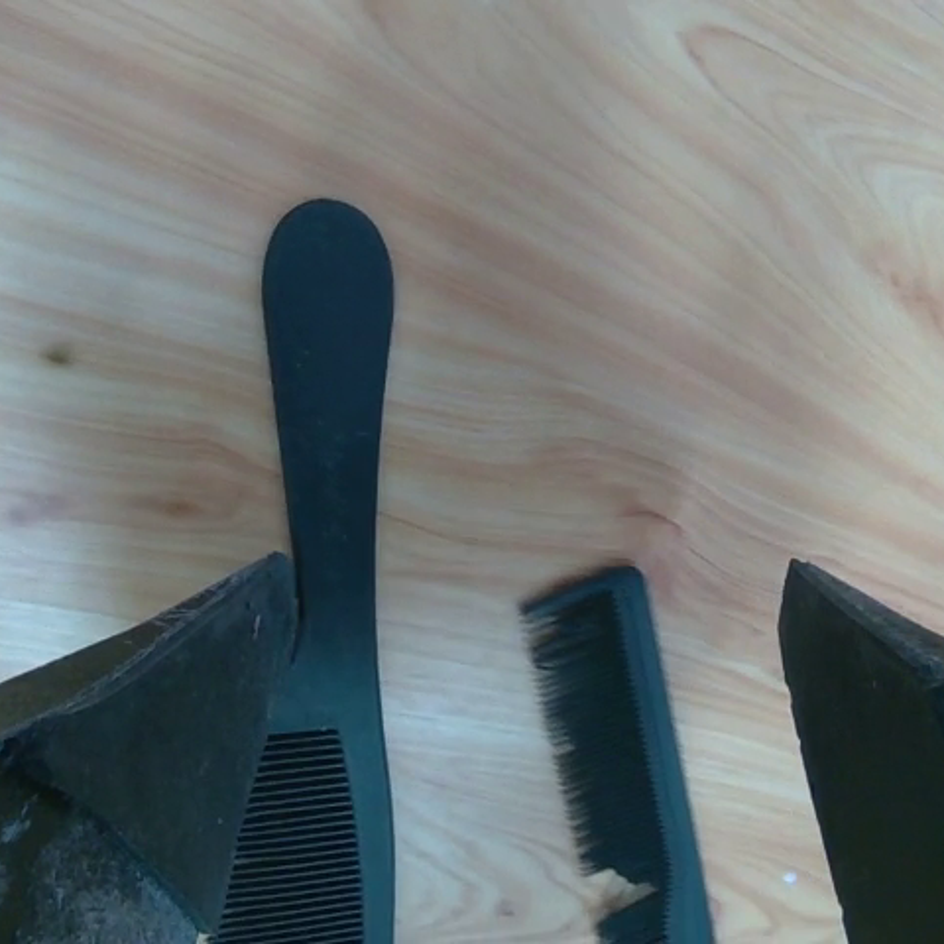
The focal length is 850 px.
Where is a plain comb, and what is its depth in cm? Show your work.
Position in the image: (590, 640)
Edges: (559, 776), (678, 750)
Apparent size = √((678 − 559)² + (776 − 750)²) = 122 px
Real size ≈ 2.7 cm
Depth = focal length × real size ÷ apparent size = 850 × 2.7 ÷ 122 = 18.8 cm
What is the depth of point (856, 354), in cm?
17.9
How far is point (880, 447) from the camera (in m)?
0.186
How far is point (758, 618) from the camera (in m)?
0.187
